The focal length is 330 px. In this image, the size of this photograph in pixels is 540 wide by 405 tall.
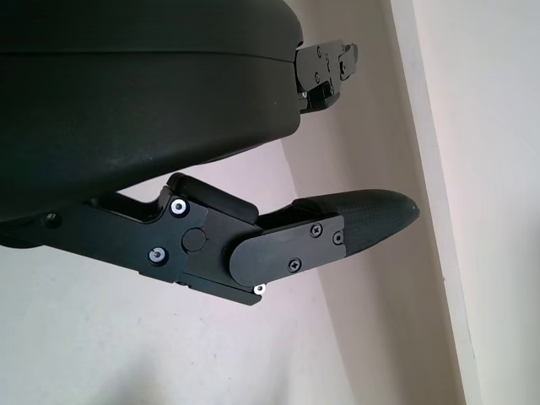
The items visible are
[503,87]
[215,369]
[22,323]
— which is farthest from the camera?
[503,87]

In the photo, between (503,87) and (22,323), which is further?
(503,87)

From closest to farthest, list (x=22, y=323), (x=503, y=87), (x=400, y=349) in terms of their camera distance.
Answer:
(x=22, y=323) < (x=503, y=87) < (x=400, y=349)

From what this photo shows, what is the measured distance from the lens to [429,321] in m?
0.482

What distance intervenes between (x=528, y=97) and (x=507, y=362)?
14.59 inches

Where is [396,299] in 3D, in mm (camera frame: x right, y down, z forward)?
(188, 147, 486)

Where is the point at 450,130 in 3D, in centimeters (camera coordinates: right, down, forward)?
(21.8, -8.4, 39.7)

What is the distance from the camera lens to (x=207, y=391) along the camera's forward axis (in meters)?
0.210

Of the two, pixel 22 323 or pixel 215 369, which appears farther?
pixel 215 369

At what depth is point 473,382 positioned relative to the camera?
1.599 feet

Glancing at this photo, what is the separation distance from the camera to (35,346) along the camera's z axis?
0.411ft

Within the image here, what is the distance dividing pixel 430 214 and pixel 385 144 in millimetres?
107

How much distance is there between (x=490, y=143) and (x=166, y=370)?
1.357 feet

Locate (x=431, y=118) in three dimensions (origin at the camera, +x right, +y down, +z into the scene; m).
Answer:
(0.192, -0.096, 0.389)

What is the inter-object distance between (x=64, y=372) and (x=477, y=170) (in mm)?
446

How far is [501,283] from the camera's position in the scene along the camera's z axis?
0.440 meters

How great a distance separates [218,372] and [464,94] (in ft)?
1.272

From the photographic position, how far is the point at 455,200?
1.381 ft

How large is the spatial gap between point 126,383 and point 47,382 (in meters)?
0.040

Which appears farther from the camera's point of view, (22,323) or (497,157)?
(497,157)

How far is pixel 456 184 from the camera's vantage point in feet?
1.359

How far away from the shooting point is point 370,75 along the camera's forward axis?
400 millimetres

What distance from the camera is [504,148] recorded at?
38.6 cm
